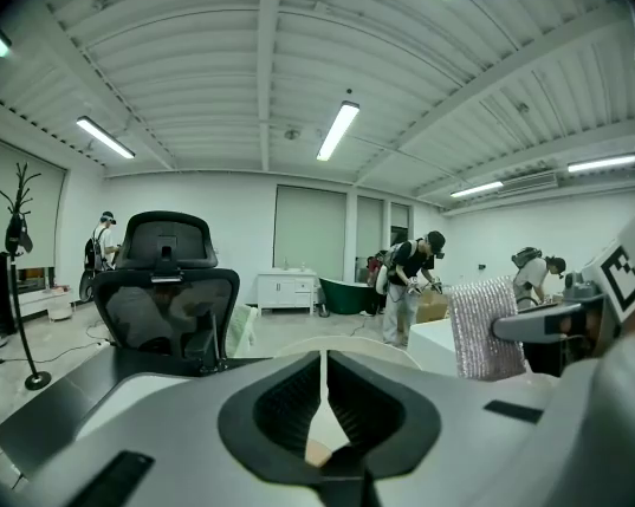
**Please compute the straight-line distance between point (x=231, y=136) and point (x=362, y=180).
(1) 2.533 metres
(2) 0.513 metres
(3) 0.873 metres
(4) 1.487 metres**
(1) 2.533 metres

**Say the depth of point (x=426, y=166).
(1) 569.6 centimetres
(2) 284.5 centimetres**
(2) 284.5 centimetres

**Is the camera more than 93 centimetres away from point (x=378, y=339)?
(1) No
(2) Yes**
(2) Yes

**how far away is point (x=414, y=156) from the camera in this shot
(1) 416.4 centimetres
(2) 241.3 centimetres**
(2) 241.3 centimetres

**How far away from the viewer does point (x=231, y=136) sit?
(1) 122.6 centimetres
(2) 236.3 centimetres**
(2) 236.3 centimetres

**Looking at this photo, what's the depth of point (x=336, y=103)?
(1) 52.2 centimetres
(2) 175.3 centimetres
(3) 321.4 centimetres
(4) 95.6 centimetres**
(2) 175.3 centimetres

